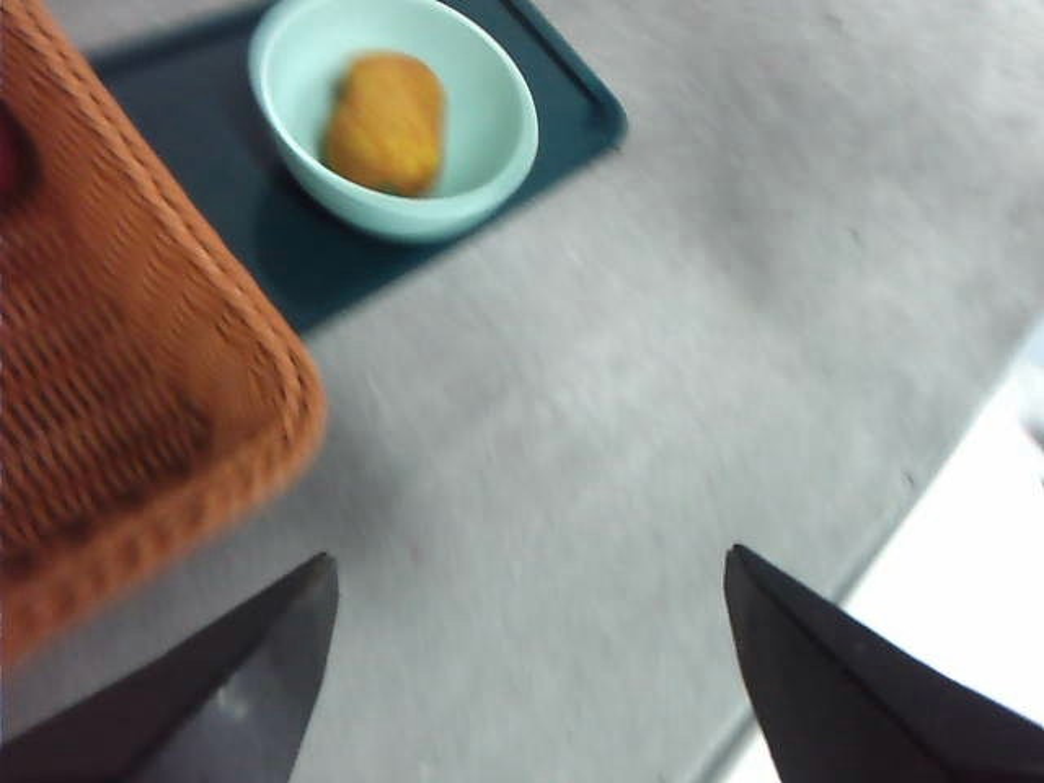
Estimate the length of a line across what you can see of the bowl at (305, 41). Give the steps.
True span ≈ 11.6 cm
Opposite edges: (268, 121), (537, 121)
Span in pixels = 537 - 268 = 269 px
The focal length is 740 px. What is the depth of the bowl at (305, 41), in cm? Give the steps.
Depth = focal length × true span / span in pixels = 740 × 11.6 / 269 = 31.9 cm
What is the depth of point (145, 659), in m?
0.27
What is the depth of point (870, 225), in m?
0.48
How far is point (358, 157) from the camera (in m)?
0.33
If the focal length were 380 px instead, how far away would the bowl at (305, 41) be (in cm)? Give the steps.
Depth = focal length × true span / span in pixels = 380 × 11.6 / 269 = 16.4 cm
